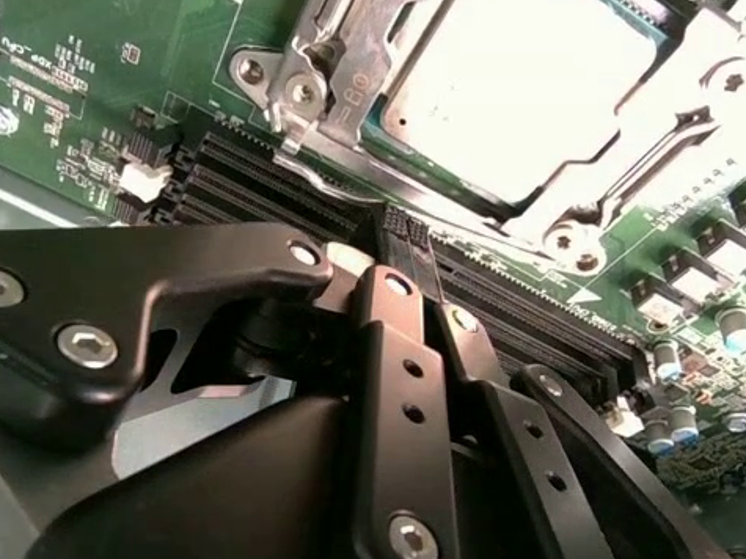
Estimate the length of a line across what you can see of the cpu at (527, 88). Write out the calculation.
Physical size: about 4.3 cm
Opposite edges: (437, 29), (607, 140)
Size in the image = sqrt((607 - 437)^2 + (140 - 29)^2) = 203 px
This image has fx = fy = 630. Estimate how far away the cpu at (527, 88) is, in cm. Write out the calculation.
Depth = focal length * physical size / size in the image = 630 * 4.3 / 203 = 13.3 cm
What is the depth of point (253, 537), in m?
0.068
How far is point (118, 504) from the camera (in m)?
0.064
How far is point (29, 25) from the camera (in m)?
0.139
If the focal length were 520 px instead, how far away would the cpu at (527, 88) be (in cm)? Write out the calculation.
Depth = focal length * physical size / size in the image = 520 * 4.3 / 203 = 11.0 cm
